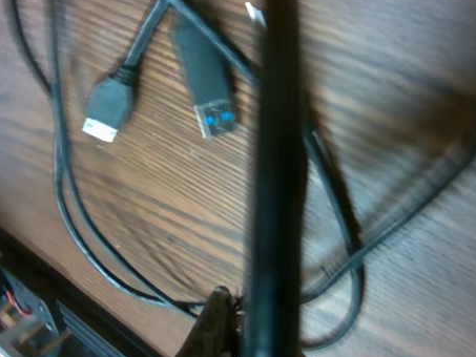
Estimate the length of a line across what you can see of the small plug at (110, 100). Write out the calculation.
Physical size: about 1.9 cm
Opposite edges: (92, 91), (131, 111)
Size in the image = sqrt((131 - 92)^2 + (111 - 91)^2) = 44 px
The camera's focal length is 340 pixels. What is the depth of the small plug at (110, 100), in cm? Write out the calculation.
Distance = focal length * physical size / size in the image = 340 * 1.9 / 44 = 14.7 cm
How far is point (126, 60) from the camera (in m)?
0.14
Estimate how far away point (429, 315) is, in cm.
12.4
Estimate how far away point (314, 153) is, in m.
0.11
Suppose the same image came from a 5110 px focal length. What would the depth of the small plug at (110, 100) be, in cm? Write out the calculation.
Distance = focal length * physical size / size in the image = 5110 * 1.9 / 44 = 220.7 cm
